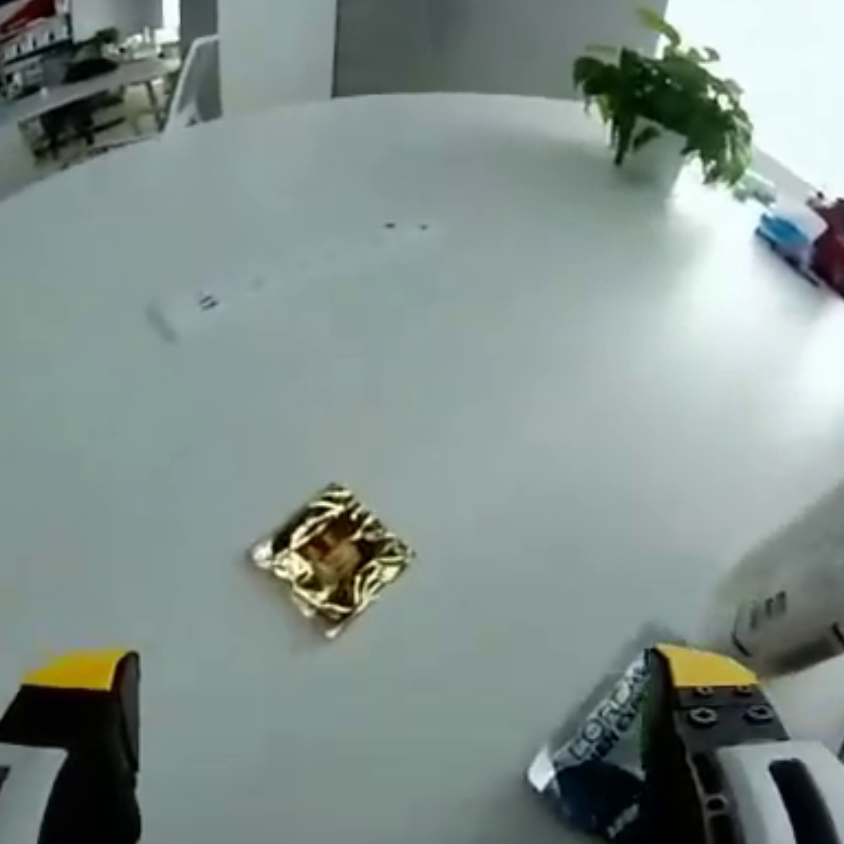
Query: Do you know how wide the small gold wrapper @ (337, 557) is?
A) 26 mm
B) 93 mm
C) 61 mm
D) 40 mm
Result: C
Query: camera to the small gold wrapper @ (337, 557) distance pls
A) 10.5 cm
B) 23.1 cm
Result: B
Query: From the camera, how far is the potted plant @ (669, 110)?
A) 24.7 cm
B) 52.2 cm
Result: B
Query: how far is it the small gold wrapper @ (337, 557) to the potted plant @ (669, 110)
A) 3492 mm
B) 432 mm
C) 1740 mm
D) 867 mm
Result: D
